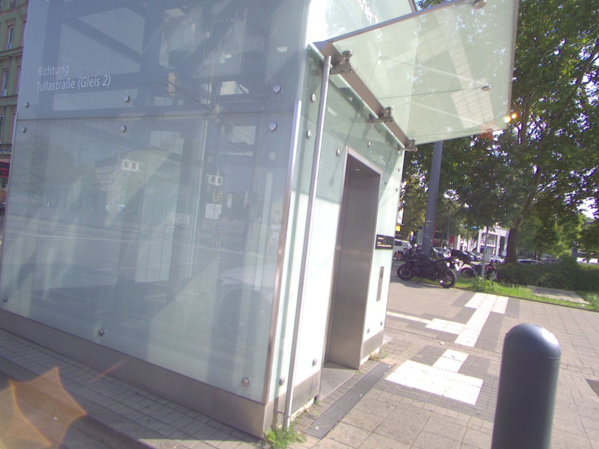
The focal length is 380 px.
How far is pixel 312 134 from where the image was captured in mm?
2617

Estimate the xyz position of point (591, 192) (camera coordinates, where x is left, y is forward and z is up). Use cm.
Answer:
(-2075, 2548, 217)

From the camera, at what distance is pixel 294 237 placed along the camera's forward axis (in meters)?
2.60

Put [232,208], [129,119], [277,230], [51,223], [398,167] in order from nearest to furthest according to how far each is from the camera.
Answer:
[277,230], [232,208], [129,119], [51,223], [398,167]

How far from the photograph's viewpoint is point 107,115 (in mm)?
3365

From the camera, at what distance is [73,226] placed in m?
3.52

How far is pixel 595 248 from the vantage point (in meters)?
29.2

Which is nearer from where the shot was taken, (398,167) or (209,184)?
(209,184)

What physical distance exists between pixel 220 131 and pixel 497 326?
6.89 meters

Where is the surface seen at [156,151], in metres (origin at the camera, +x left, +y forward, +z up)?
(1.12, 3.06, 0.55)

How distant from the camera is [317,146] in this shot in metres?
2.46

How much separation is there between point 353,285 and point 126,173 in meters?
2.49

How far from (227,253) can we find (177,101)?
1.23 metres

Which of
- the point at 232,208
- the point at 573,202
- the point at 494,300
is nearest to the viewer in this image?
the point at 232,208

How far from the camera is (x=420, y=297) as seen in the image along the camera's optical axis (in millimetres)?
9626

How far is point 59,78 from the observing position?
382 centimetres

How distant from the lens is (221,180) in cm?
273

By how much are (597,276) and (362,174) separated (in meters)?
23.4

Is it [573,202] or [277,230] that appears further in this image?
[573,202]

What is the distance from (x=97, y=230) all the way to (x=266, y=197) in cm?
174

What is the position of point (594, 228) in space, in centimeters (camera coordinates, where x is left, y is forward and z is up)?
(-2436, 2950, -31)

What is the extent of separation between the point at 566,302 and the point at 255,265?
41.1ft

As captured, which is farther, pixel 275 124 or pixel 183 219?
pixel 183 219
